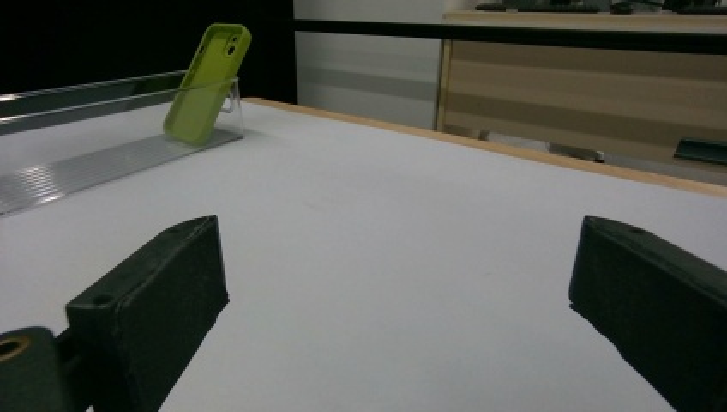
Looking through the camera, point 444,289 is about 22.6 centimeters away.
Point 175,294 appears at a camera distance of 7.1 centimeters.
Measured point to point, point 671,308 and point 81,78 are 129.8 centimeters apart.
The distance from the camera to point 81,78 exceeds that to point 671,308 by 93.7 centimeters.
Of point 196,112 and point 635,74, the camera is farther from point 635,74.
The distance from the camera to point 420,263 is 24.7 centimeters.
